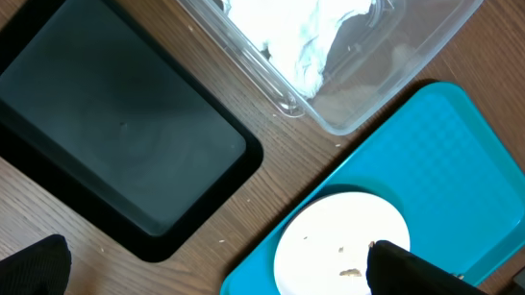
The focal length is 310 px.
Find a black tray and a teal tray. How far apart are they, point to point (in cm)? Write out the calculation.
Black tray: pixel (75, 97), depth ~ 33.3 cm
Teal tray: pixel (434, 163), depth ~ 41.5 cm
Gap across the image ~ 44.8 cm
Depth gap = 41.5 - 33.3 = 8.2 cm
Total distance = sqrt(gap across the image**2 + depth gap**2) = sqrt(44.8**2 + 8.2**2) = 45.5 cm
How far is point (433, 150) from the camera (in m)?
0.41
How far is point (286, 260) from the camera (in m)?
0.41
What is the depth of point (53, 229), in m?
0.36
